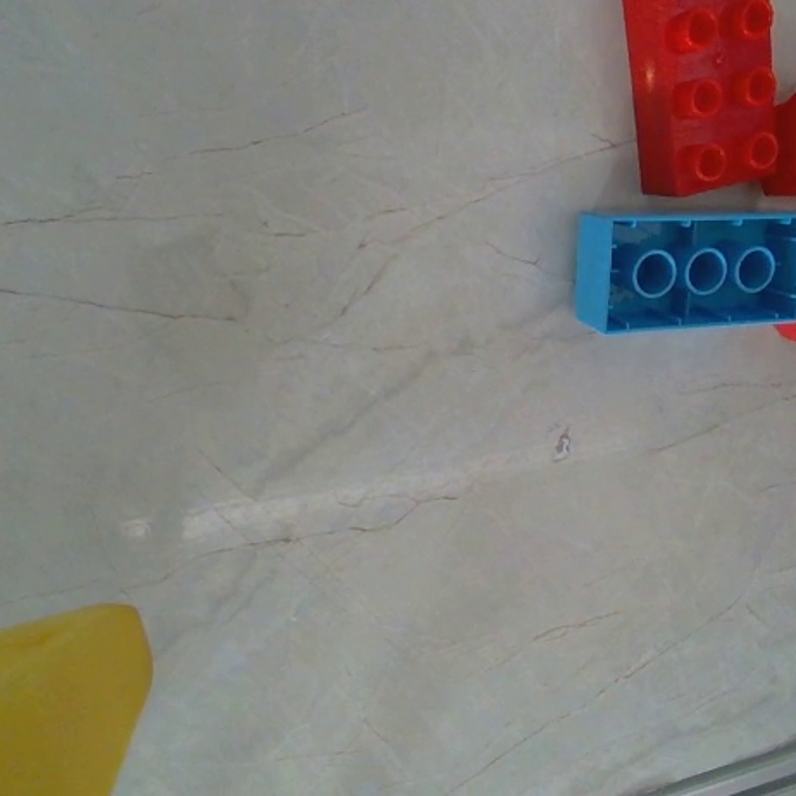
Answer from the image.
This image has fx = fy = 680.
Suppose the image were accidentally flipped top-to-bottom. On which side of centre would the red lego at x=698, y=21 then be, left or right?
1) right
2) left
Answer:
1
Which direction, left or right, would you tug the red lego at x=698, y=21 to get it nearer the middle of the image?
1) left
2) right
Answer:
1
